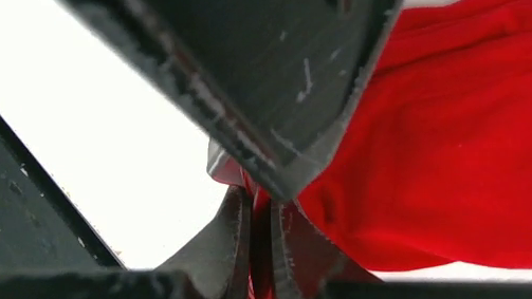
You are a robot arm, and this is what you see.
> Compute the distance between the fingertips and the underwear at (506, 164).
Distance is 9.5 cm.
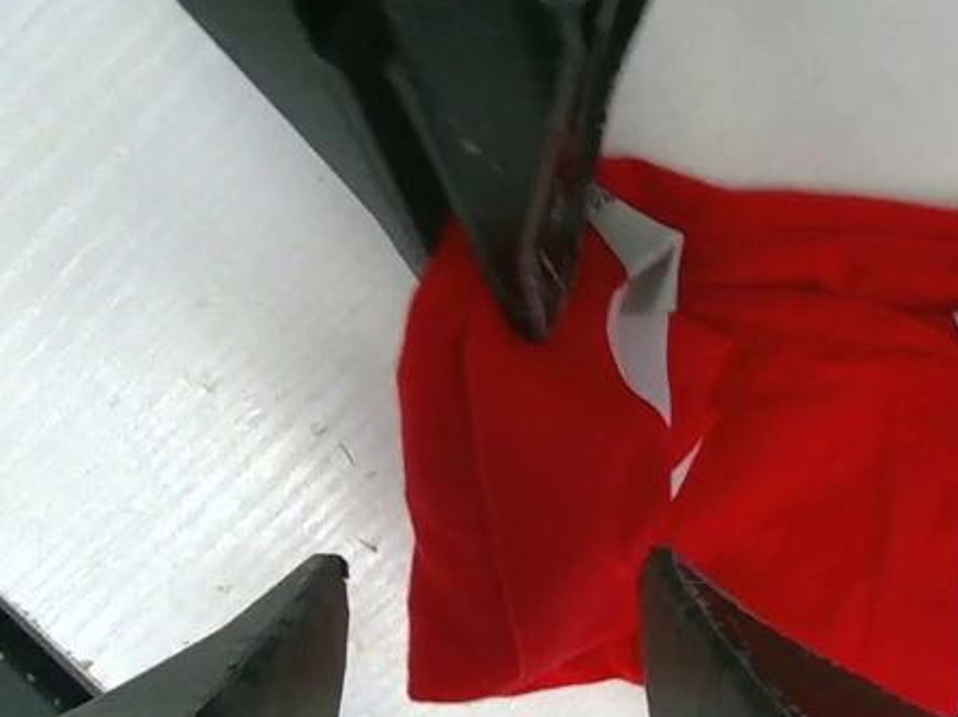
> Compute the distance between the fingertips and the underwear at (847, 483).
Distance is 9.0 cm.
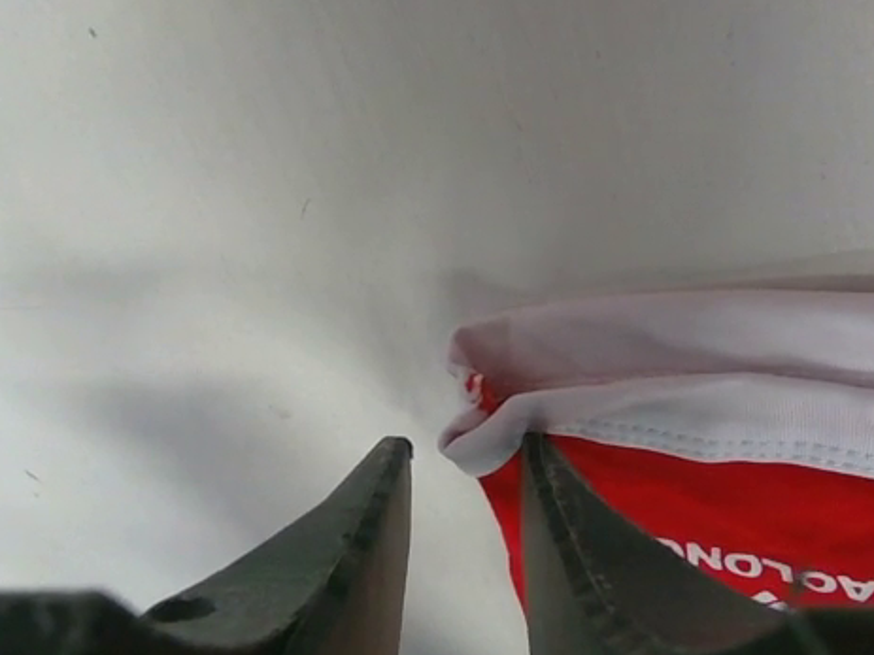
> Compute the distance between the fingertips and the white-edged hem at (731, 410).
Distance is 5.1 cm.
